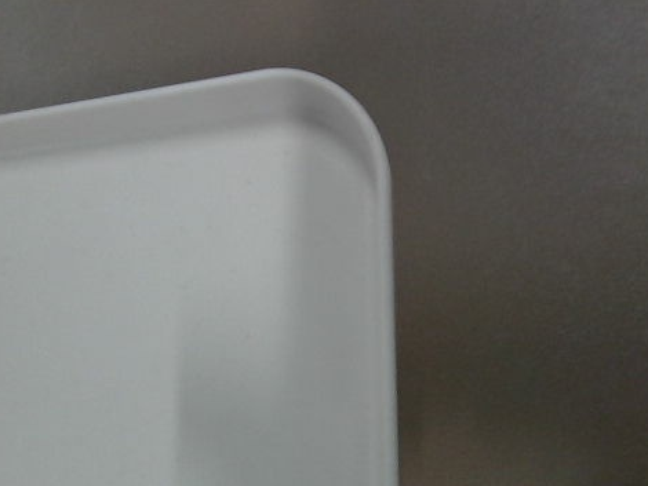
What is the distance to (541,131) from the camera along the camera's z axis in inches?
8.57

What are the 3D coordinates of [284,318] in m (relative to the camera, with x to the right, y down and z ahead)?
(-0.013, 0.025, 0.211)

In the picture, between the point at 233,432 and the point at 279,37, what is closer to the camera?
the point at 233,432

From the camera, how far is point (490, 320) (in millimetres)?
213

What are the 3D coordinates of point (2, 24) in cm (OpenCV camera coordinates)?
(-16.7, -11.4, 33.7)

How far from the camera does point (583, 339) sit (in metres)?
0.200

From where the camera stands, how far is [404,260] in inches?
8.95

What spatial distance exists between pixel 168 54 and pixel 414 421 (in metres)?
0.191

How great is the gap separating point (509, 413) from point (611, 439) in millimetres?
31

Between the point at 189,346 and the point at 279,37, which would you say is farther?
the point at 279,37

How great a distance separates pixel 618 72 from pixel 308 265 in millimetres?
122

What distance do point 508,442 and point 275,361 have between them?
80 mm

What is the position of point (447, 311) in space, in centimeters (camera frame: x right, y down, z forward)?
(4.3, 2.4, 21.9)

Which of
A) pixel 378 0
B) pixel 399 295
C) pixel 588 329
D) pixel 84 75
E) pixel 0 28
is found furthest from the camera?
pixel 0 28

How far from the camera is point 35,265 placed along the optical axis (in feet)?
0.767

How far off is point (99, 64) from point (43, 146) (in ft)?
0.212

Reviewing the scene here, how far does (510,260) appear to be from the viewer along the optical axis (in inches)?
8.42

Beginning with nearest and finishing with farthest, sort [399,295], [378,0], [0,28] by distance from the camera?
[399,295], [378,0], [0,28]

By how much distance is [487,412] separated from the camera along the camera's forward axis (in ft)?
0.680

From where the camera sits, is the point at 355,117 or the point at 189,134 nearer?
the point at 355,117

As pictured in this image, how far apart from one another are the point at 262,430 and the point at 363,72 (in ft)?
0.455

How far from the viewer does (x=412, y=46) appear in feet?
0.795

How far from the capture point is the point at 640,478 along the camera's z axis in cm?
18.7
